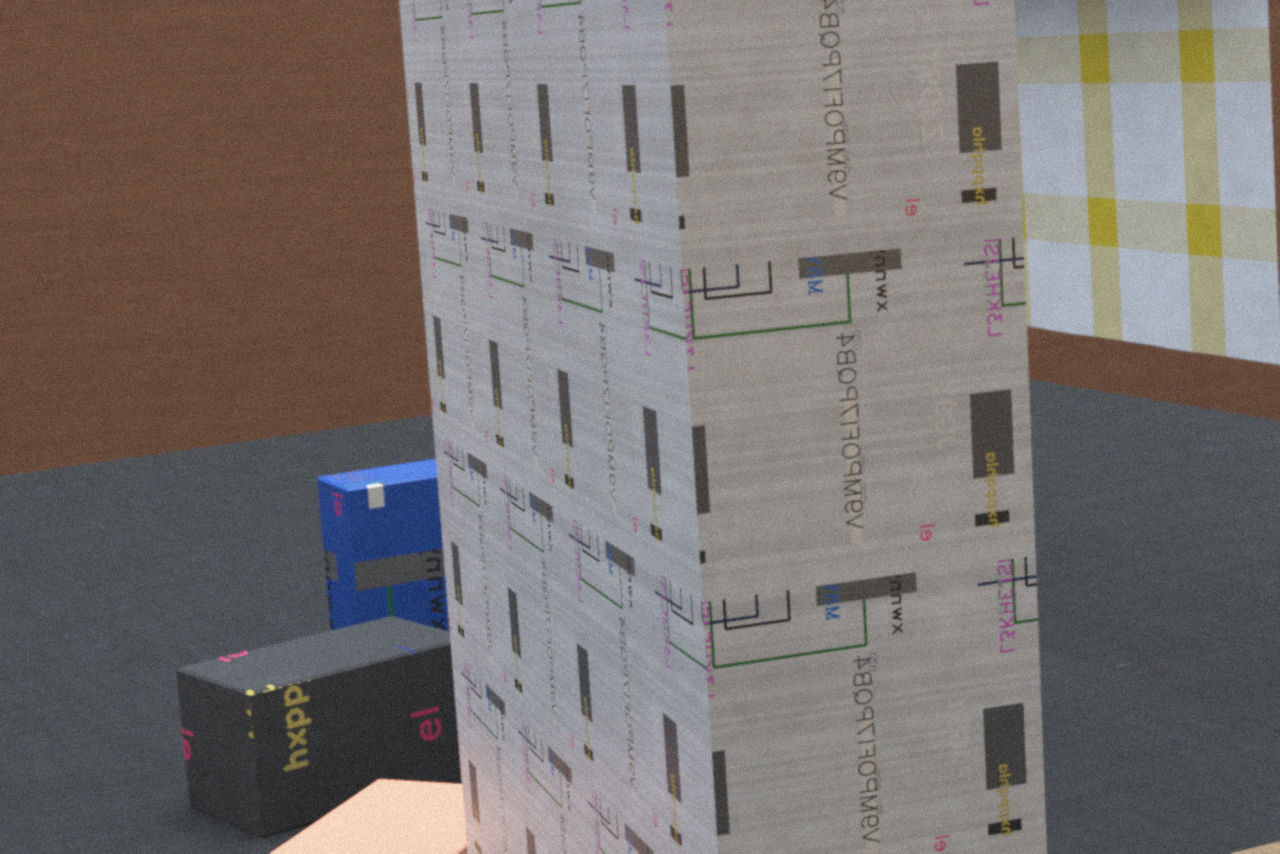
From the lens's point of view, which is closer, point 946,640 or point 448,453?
point 946,640

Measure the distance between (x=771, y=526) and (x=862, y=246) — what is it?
0.046 meters

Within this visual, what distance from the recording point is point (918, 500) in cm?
37.8

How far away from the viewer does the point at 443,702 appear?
714 millimetres

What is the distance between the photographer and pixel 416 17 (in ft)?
1.697

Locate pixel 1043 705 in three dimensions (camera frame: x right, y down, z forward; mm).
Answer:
(128, 89, 757)

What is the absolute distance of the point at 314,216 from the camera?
11.931 ft

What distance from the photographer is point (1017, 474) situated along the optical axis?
1.257 ft

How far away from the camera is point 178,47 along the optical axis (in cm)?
356.7

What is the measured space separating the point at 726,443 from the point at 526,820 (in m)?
0.161

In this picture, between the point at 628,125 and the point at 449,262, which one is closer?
the point at 628,125

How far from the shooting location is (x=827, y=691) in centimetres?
37.8

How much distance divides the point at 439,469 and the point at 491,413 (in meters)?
0.059

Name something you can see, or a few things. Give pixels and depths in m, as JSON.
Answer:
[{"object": "box", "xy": [318, 722], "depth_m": 0.686}]

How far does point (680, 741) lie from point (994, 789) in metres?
0.052

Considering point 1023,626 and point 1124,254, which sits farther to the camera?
point 1124,254

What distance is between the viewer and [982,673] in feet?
1.267

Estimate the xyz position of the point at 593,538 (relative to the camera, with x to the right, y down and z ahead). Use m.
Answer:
(-0.008, 0.020, 0.426)
